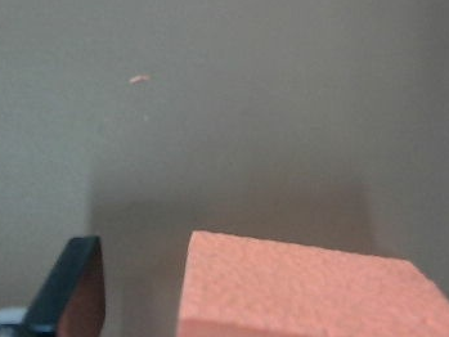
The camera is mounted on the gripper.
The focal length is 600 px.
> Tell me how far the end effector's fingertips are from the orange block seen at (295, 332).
5.3 cm
